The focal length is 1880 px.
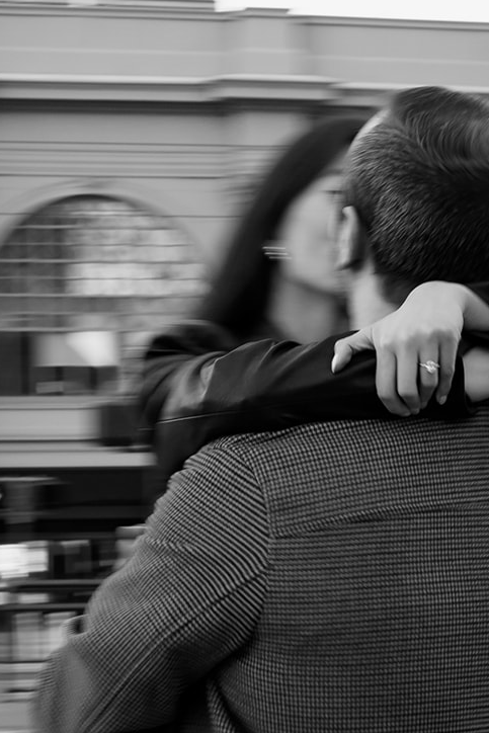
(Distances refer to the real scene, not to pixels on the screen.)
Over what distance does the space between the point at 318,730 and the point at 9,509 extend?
110ft

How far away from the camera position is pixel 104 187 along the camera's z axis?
37687mm

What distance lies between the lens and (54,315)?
37182mm

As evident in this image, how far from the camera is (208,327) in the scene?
9.12 ft

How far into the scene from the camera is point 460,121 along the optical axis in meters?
2.07

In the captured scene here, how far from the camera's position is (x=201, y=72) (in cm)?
3804

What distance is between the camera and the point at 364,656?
1.97 metres

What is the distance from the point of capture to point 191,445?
2.10m

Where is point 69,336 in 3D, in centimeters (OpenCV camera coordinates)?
(-343, -59, 3697)

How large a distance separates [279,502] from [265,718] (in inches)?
9.2

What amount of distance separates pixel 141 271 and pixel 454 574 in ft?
118

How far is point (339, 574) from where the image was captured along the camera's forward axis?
1.96 meters

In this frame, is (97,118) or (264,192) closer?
(264,192)

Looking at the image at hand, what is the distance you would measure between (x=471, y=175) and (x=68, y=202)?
118 feet

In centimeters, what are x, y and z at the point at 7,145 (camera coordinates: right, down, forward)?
(-474, -442, 3745)

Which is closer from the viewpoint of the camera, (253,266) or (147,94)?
(253,266)

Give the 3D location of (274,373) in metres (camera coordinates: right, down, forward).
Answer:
(0.03, 0.01, 2.01)

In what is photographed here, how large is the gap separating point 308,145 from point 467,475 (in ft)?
3.21

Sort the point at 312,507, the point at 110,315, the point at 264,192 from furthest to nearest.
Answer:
the point at 110,315 > the point at 264,192 > the point at 312,507

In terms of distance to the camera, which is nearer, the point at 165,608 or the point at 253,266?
the point at 165,608

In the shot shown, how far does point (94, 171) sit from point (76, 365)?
3.97m

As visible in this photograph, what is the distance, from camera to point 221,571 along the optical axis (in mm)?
1966

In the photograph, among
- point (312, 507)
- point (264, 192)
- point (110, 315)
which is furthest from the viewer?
point (110, 315)
